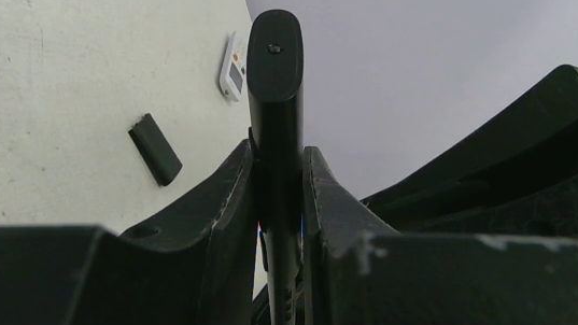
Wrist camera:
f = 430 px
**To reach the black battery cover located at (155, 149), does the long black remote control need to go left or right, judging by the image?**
left

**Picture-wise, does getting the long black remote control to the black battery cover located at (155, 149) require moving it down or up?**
down

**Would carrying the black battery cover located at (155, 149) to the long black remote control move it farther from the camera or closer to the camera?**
closer

